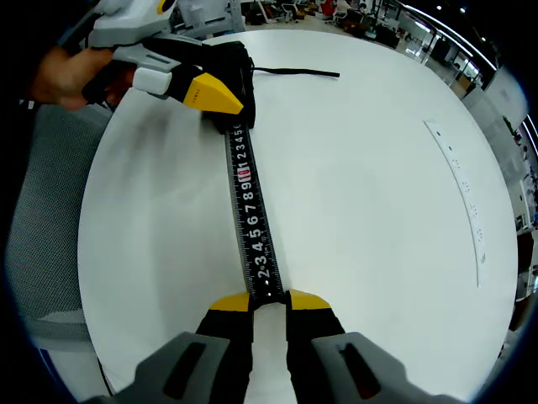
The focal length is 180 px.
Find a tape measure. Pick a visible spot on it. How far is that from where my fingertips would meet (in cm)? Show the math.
Where the fingertips would meet: at (276, 290), depth ≈ 12.5 cm
Tape measure: at (256, 250), depth ≈ 11.6 cm
Forward = object depth - fingertip depth = 11.6 - 12.5 = -0.9 cm
Right of the fingertips ≈ -1.4 cm
Down from the fingertips ≈ -3.4 cm
Distance = √(forward² + right² + down²) = √((-0.9)² + (-1.4)² + (-3.4)²) = 3.8 cm
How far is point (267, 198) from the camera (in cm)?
14.8
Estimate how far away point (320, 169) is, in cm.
15.7
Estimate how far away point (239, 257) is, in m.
0.133
